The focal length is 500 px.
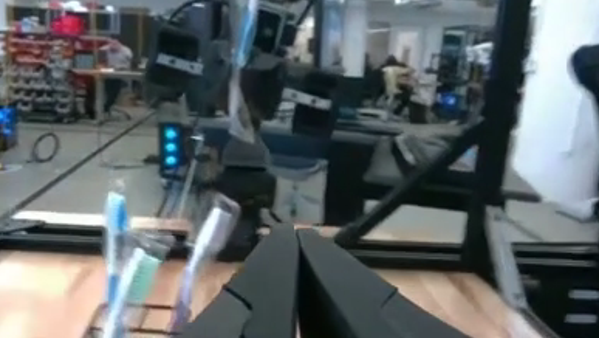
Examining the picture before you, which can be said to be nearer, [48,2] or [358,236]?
[358,236]

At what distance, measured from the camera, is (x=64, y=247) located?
742 millimetres

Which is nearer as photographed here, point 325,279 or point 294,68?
point 325,279

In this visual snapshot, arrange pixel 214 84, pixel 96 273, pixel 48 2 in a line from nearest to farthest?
pixel 214 84, pixel 96 273, pixel 48 2

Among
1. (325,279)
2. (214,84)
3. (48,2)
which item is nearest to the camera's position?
(325,279)

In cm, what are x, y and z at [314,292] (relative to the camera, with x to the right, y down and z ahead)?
(0.2, 2.1, 8.5)

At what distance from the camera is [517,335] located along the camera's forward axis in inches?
25.26

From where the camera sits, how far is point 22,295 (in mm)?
606

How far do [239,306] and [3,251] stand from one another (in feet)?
2.59

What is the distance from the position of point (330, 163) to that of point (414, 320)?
107.0 centimetres

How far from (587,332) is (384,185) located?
0.44 m

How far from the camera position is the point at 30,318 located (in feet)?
1.84

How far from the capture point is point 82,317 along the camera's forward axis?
0.58m

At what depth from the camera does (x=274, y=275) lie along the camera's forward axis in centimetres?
8.2

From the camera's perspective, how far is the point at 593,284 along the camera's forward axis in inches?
33.15

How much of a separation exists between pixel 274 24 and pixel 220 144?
27.3 centimetres

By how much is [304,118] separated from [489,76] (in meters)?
0.37

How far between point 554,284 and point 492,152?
247mm

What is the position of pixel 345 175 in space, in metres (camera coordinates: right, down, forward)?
(0.100, 0.015, 1.140)

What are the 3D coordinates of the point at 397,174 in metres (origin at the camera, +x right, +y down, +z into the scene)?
(0.213, 0.012, 1.144)

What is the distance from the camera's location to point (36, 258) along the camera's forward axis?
0.71m

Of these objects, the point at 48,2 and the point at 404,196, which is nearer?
the point at 404,196

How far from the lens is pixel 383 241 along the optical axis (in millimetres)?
851
